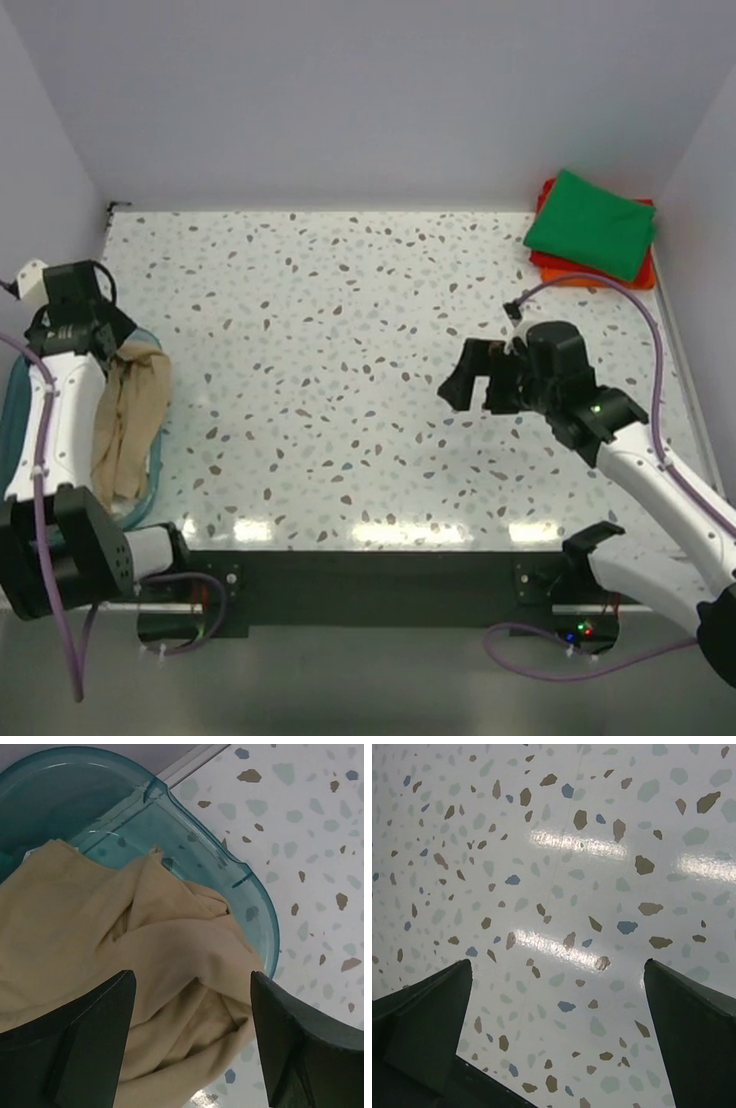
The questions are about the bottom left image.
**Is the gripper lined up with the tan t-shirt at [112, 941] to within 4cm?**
No.

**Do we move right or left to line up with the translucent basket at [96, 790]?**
Left.

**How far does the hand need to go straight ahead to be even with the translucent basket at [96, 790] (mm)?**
160mm.

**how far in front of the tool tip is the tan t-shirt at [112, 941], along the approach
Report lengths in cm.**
6.0cm.

